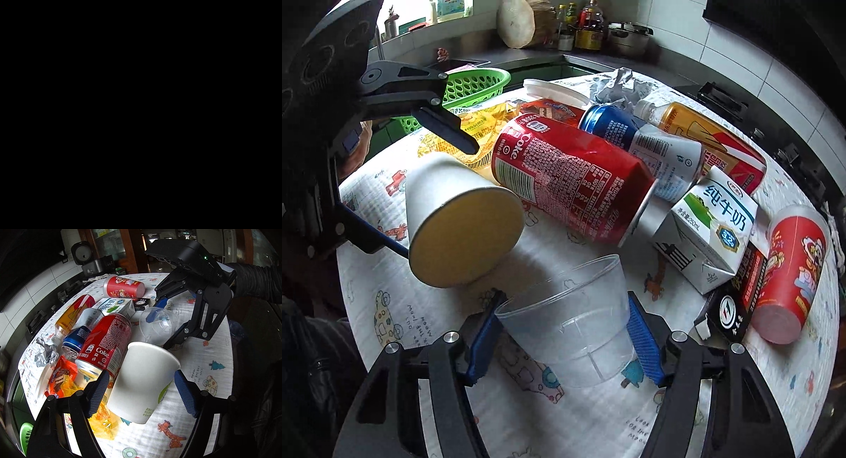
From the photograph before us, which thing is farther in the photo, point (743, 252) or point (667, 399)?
point (743, 252)

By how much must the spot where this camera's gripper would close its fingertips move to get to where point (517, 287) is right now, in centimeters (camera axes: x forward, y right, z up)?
(1.1, -3.2, 0.5)

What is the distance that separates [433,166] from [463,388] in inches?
4.97

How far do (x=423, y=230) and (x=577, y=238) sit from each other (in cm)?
10.9

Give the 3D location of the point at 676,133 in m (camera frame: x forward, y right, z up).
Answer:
(0.204, 0.131, 0.122)

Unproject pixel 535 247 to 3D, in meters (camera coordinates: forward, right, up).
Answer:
(0.157, -0.020, -0.006)

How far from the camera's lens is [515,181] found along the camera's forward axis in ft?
0.471

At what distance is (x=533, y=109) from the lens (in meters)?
0.218

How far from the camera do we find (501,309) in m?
0.102

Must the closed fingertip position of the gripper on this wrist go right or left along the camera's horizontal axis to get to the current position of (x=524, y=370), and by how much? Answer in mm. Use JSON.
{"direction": "left", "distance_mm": 24}

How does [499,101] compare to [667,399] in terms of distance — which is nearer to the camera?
[667,399]

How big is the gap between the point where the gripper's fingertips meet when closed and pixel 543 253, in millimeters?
40

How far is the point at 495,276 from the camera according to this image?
143mm

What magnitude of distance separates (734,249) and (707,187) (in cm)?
5.9

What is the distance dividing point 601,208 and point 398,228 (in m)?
0.175

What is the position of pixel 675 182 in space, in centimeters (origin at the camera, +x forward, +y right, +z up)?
(15.5, 9.1, 4.6)

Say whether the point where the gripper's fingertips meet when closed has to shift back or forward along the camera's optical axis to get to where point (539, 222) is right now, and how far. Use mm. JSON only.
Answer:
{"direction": "forward", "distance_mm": 40}

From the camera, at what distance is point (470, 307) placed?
5.10 inches

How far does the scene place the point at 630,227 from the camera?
121 millimetres

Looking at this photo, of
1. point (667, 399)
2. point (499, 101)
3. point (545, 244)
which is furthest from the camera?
point (499, 101)

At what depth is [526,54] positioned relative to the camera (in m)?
0.605

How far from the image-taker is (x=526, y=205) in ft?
0.578

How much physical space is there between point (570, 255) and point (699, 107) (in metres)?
0.571

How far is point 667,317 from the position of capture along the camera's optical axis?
0.441ft

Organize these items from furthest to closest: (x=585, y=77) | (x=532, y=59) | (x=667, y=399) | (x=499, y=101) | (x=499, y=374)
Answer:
(x=532, y=59), (x=585, y=77), (x=499, y=101), (x=499, y=374), (x=667, y=399)

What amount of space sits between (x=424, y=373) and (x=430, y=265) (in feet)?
0.199

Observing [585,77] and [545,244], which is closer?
[545,244]
